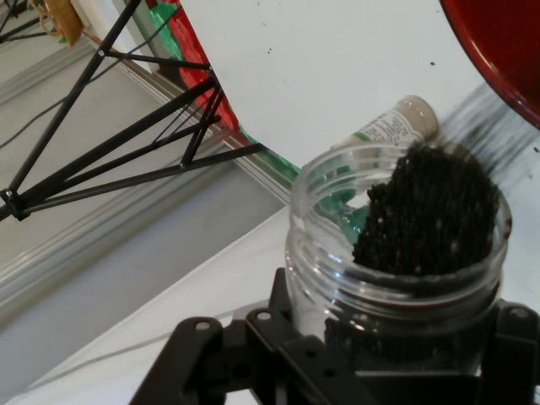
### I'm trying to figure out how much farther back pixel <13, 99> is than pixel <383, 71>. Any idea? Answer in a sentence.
Pixel <13, 99> is farther by 1999 mm.

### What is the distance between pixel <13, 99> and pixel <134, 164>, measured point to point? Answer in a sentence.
I get 1344 mm.

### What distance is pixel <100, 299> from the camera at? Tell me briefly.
Close to 1059 mm.

